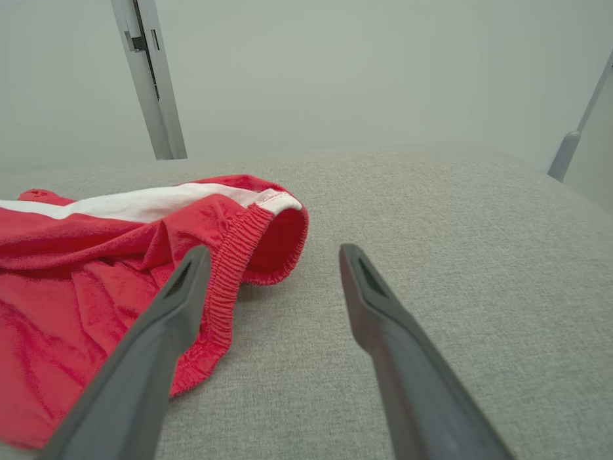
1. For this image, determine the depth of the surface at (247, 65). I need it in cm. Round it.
The surface at (247, 65) sits about 63 cm away.
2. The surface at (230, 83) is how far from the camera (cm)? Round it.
Somewhere near 65 cm.
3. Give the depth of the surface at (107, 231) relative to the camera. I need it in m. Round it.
It's about 0.19 m away.
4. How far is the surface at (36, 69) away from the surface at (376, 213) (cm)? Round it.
It's about 73 cm.
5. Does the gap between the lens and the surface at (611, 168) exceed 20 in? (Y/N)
Y
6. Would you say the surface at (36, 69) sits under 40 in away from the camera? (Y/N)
Y
